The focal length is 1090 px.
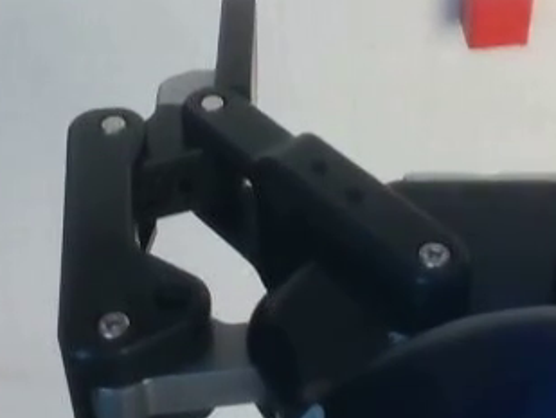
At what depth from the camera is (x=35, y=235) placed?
629 mm

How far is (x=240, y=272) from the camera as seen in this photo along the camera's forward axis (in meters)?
0.664

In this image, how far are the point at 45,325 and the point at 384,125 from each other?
0.837 feet

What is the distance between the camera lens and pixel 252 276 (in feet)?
2.190

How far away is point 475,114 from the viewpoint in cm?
58.2

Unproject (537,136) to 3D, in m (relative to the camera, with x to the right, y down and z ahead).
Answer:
(0.142, -0.040, 0.596)

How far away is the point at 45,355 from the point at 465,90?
32.4cm

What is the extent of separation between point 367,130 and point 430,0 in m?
0.087

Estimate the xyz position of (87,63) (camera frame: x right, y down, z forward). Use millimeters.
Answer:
(-95, -72, 544)

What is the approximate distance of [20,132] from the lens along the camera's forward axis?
0.574 metres

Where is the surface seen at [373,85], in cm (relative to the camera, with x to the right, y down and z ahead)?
(5.0, -6.4, 56.4)

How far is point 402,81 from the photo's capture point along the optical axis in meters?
0.563

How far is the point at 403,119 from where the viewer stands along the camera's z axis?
1.910ft

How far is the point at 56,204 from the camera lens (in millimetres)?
614

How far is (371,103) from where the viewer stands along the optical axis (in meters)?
0.573

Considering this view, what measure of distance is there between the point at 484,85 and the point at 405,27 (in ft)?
0.194
